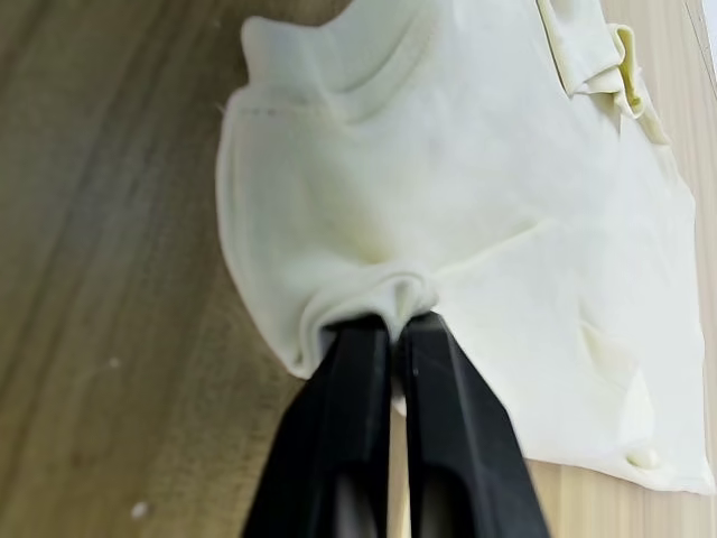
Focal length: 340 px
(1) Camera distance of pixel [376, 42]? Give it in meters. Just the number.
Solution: 0.114
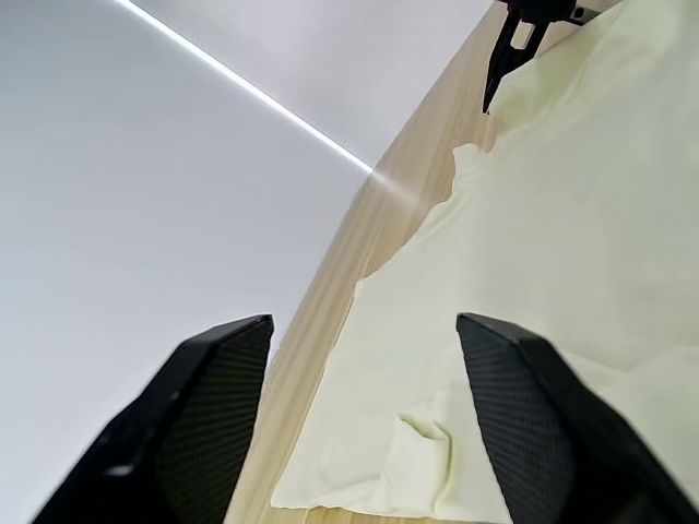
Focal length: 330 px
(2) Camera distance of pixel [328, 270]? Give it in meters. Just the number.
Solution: 0.754
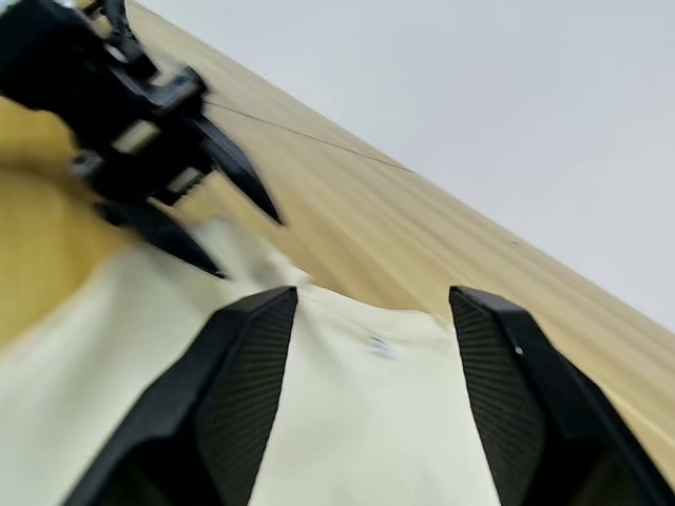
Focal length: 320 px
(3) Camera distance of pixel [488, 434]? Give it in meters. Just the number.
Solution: 0.074
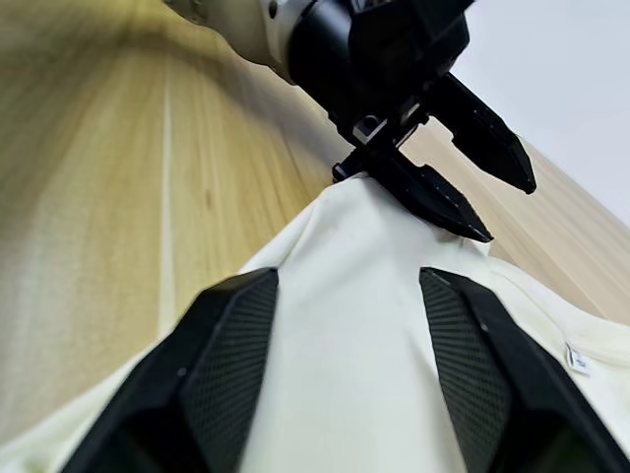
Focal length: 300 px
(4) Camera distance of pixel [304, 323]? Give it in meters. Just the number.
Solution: 0.108
